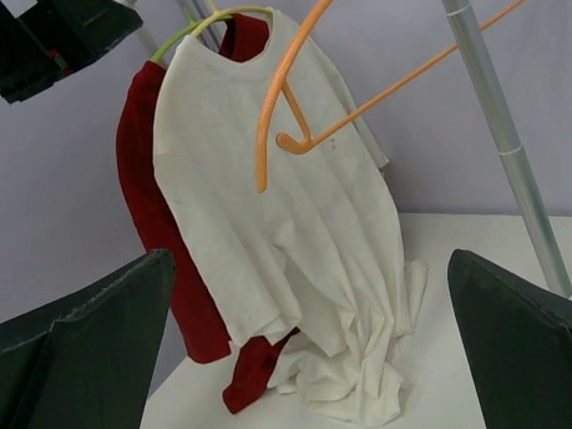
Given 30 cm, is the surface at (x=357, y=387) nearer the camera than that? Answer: No.
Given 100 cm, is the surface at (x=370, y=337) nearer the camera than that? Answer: Yes.
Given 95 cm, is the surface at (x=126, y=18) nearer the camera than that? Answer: Yes.
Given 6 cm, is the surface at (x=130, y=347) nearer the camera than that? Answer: No.
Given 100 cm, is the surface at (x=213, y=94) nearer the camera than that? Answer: Yes.
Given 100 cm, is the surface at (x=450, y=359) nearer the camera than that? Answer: Yes.
